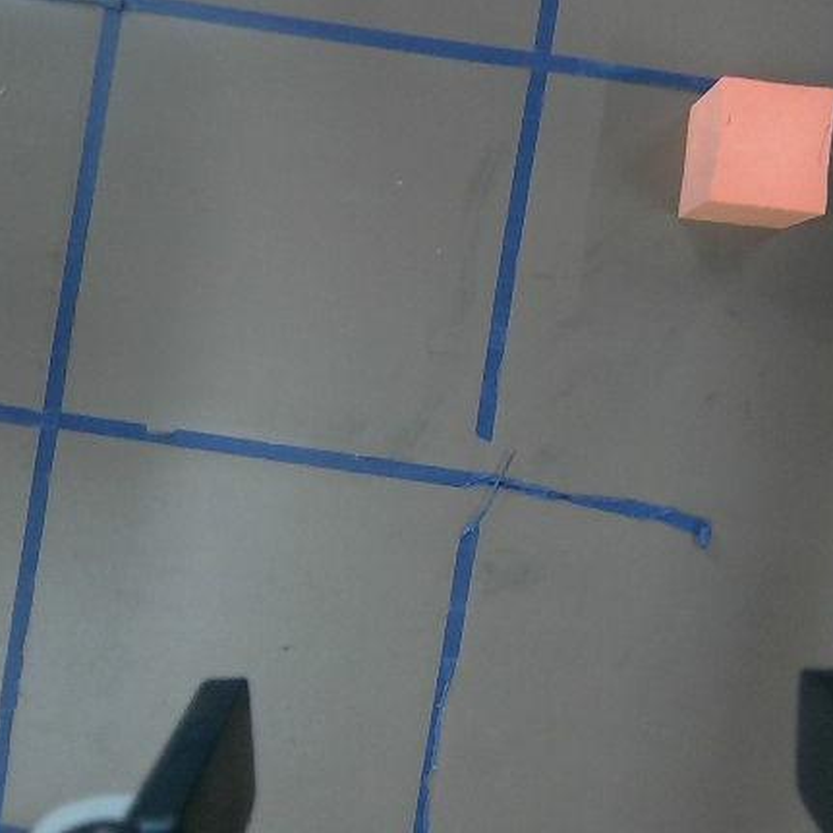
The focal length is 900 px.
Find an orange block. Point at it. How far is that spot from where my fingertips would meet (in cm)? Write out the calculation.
Where the fingertips would meet: pixel (519, 695), depth ≈ 16.0 cm
Orange block: pixel (760, 136), depth ≈ 44.4 cm
Ahead = object depth − fingertip depth = 44.4 − 16.0 = 28.4 cm
Right of the fingertips ≈ 14.1 cm
Down from the fingertips ≈ -17.5 cm
Straight-line distance = √(ahead² + right² + down²) = √(28.4² + 14.1² + (-17.5)²) = 36.2 cm
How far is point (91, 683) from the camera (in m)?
0.508
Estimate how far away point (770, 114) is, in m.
0.444
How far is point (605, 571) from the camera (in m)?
0.507
